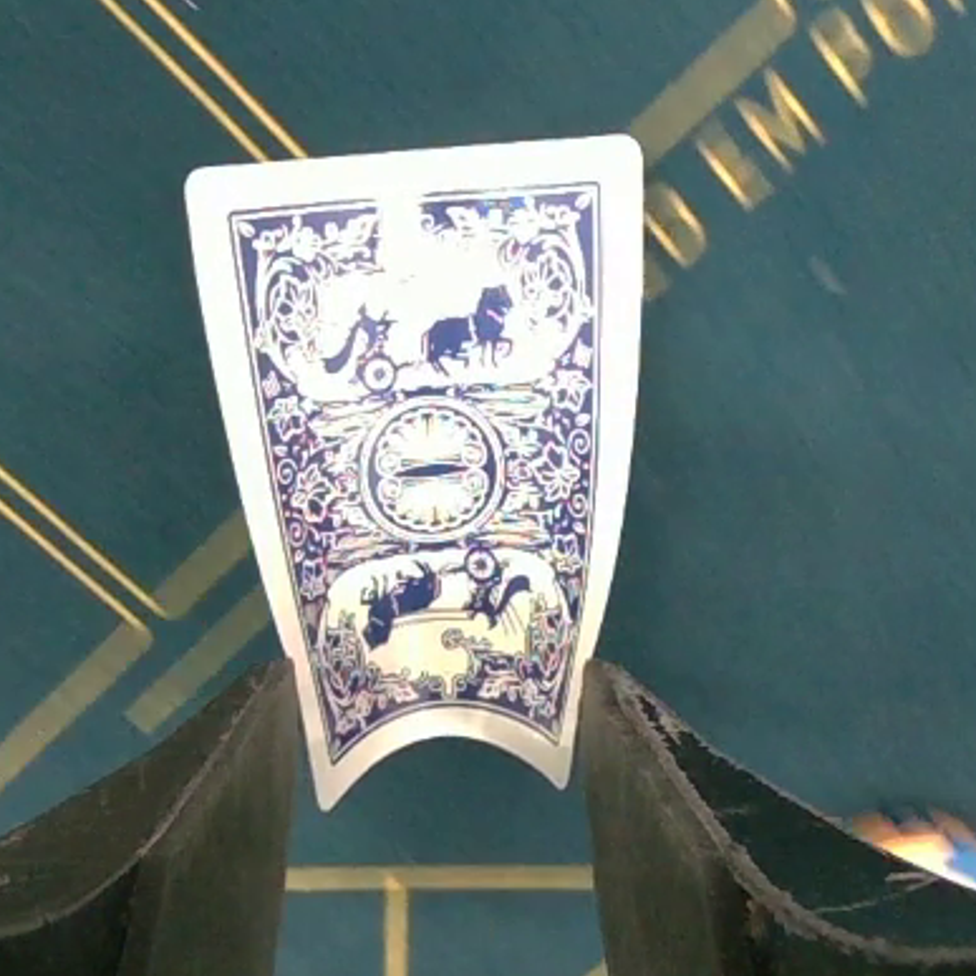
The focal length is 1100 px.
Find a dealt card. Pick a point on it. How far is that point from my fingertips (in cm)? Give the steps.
Where the fingertips would meet: at (434, 748), depth ≈ 14.8 cm
Dealt card: at (417, 276), depth ≈ 13.3 cm
Ahead = object depth − fingertip depth = 13.3 − 14.8 = -1.5 cm
Right of the fingertips ≈ -0.2 cm
Down from the fingertips ≈ -6.0 cm
Straight-line distance = √(ahead² + right² + down²) = √((-1.5)² + (-0.2)² + (-6.0)²) = 6.2 cm
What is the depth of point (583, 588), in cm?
14.9
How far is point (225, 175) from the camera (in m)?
0.128
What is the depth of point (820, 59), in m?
0.144
